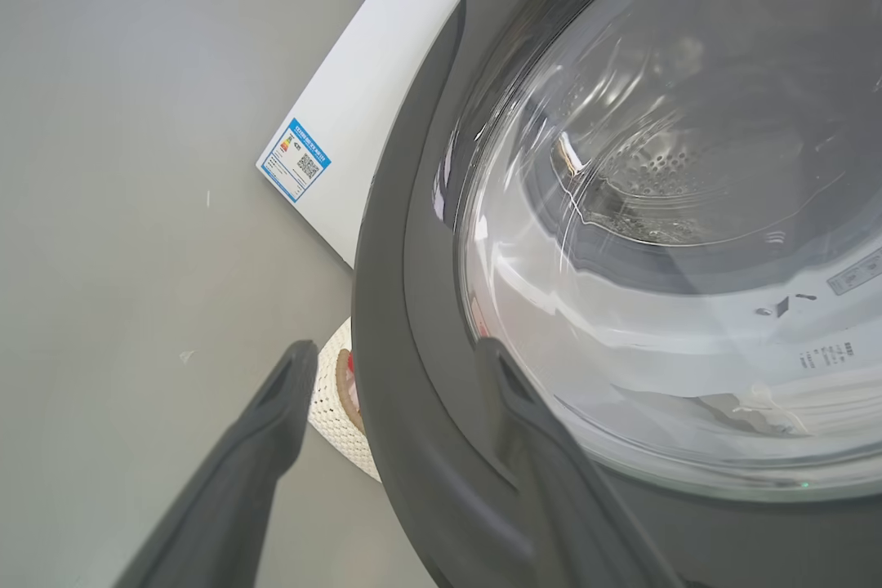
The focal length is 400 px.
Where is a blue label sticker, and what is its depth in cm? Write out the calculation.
Pixel: (295, 159)
Edges: (275, 145), (315, 179)
Span in the image = sqrt((315 - 275)**2 + (179 - 145)**2) = 52 px
Real span ~ 7.2 cm
Distance = focal length * real span / span in the image = 400 * 7.2 / 52 = 55.4 cm
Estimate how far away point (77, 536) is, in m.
0.362
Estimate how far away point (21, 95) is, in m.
0.439
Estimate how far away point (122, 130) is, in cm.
50.4
